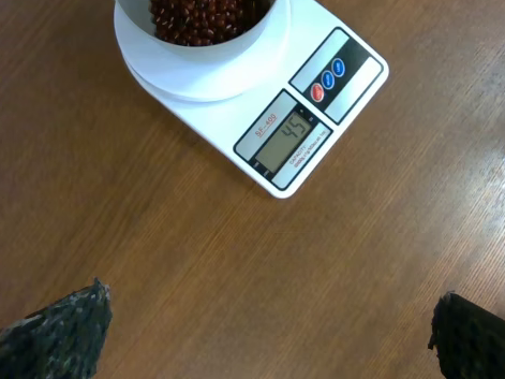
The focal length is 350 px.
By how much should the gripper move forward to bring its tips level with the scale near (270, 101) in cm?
22.1cm.

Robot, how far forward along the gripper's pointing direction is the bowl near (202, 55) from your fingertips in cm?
18.5cm.

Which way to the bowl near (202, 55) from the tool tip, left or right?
Left.

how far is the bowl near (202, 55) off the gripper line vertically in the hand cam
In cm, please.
4.8cm up.

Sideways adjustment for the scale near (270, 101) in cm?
0.5cm to the left.

